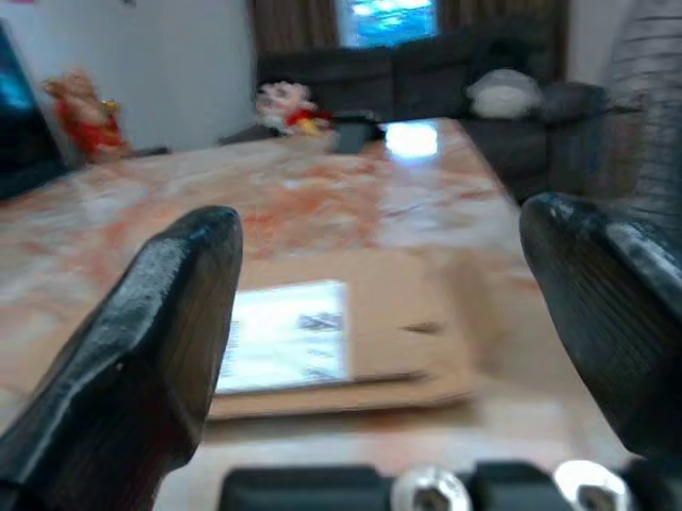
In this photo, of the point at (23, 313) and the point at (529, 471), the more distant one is the point at (23, 313).
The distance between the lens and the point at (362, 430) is 21.0 cm.
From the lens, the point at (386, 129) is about 81.6 cm away.
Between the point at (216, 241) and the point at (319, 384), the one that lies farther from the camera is the point at (319, 384).
